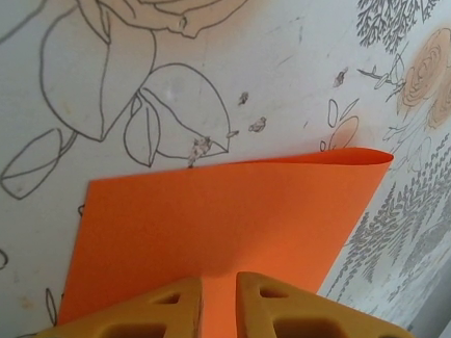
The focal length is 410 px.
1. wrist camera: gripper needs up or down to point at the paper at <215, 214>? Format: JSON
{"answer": "up"}
